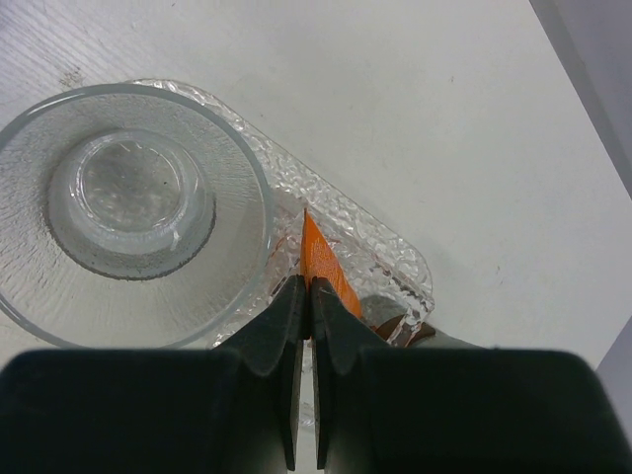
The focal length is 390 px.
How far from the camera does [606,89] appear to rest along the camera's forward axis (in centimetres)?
36.9

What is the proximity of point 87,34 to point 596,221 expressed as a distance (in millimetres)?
480

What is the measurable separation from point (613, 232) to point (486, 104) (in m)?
0.260

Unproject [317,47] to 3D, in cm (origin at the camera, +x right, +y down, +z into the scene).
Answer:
(0.2, -11.5, 23.7)

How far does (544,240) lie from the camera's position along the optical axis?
15.06 inches

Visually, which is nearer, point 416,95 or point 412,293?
point 416,95

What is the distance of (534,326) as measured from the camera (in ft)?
1.360

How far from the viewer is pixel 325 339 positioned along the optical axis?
84mm

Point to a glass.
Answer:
(129,197)

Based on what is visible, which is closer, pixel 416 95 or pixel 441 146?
pixel 416 95

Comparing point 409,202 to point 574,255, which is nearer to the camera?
point 409,202

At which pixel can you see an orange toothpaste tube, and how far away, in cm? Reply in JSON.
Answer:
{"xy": [321, 252], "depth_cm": 15.3}

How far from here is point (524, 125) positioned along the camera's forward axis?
330mm

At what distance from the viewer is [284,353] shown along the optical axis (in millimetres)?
76

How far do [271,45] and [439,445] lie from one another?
235mm

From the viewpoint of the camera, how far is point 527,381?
0.032 meters

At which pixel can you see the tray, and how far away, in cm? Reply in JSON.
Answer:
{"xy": [385, 248], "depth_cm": 29.8}

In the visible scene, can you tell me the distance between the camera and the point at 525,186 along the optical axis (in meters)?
0.349

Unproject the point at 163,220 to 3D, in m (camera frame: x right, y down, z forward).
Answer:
(-0.088, -0.009, 0.228)

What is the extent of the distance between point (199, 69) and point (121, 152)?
0.204ft
